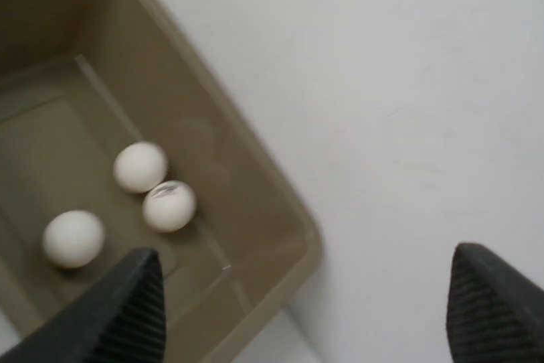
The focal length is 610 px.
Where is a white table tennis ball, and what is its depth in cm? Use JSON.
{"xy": [74, 234], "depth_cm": 43.3}
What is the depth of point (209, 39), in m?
0.499
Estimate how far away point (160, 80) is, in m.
0.507
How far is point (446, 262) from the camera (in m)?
0.447
